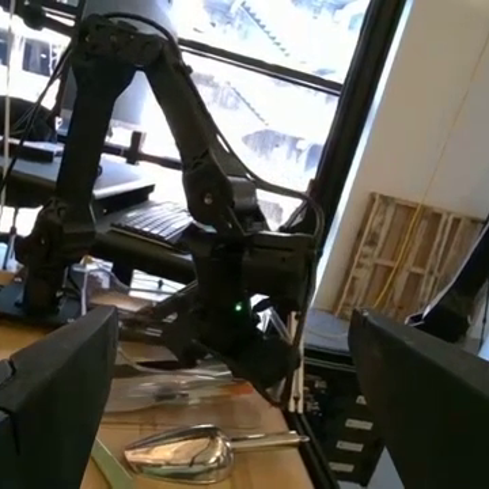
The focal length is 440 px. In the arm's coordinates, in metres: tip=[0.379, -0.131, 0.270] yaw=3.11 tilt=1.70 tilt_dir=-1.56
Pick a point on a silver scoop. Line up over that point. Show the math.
Silver scoop: pixel (186, 450)
Spot straight below the gripper: below the picture
Error right in the picture: about 0.054 m
Error up in the picture: about 0.298 m
Picture right, in the arm's axes = (cos(yaw), sin(yaw)) = (cos(3.11), sin(3.11)) = (-1.000, 0.032)
Picture up, in the arm's axes = (-sin(yaw), cos(yaw)) = (-0.032, -1.000)
Move = error right * picture right + error up * picture up = 0.054 * (-1.000, 0.032) + 0.298 * (-0.032, -1.000) = (-0.064, -0.296) m
New position = tip + move = (0.379, -0.131) + (-0.064, -0.296) = (0.315, -0.427) m
Distance to move = sqrt((-0.064)^2 + (-0.296)^2) = 0.303 m
Lined up before moving (within 0.02 m)? 0.303 >= 0.02, so no
